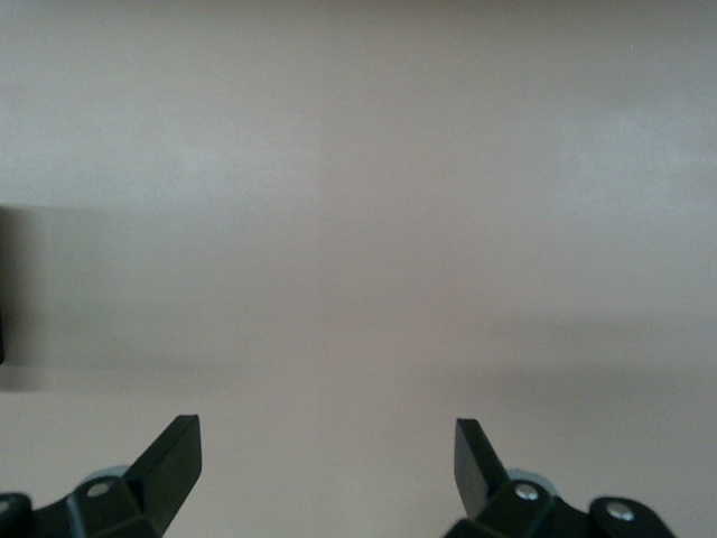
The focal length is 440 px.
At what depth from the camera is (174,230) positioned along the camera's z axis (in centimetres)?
55.3

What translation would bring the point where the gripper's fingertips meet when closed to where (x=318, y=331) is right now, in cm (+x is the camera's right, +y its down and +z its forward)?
(-4.4, 1.8, 39.3)

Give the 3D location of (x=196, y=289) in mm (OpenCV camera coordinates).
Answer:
(-213, 25, 560)

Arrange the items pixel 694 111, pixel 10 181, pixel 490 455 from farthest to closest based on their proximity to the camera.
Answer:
pixel 10 181
pixel 694 111
pixel 490 455

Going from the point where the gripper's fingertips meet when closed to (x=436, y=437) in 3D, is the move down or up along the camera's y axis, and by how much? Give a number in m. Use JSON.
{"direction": "down", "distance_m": 0.158}

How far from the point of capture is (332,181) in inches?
21.08

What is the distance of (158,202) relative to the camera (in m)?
0.551

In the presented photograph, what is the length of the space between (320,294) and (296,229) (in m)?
0.088

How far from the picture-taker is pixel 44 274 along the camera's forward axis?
56.9 centimetres

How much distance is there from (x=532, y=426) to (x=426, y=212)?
0.307 m

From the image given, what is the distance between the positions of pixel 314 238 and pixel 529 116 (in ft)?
0.978

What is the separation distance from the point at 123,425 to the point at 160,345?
0.127 metres

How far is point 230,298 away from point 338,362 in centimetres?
16.3

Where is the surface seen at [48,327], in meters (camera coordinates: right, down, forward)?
(-0.420, 0.077, 0.577)

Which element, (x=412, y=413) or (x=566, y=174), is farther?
(x=412, y=413)

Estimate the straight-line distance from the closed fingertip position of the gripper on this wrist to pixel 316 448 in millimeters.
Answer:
450

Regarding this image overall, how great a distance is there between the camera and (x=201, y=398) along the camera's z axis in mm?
576

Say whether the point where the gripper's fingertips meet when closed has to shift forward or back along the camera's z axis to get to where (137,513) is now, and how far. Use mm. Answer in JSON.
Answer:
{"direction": "back", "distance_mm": 57}

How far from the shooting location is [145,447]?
589mm

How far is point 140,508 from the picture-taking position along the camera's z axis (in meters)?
0.113

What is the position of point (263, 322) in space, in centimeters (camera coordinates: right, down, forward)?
(-12.6, 6.6, 56.0)

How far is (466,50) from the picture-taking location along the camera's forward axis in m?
0.510

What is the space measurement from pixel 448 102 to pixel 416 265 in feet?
0.653

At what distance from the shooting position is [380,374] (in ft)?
1.833

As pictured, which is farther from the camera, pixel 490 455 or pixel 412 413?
pixel 412 413

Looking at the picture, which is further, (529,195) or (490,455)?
(529,195)

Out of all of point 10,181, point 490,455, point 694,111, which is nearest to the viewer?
point 490,455
